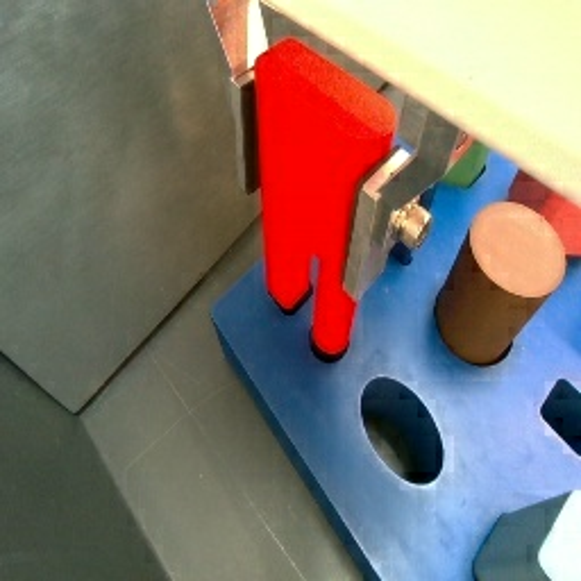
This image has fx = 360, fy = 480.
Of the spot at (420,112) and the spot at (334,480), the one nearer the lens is the spot at (420,112).
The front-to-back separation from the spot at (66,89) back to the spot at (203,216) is 1.9 inches.
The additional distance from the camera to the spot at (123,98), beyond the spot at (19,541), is 3.6 inches.
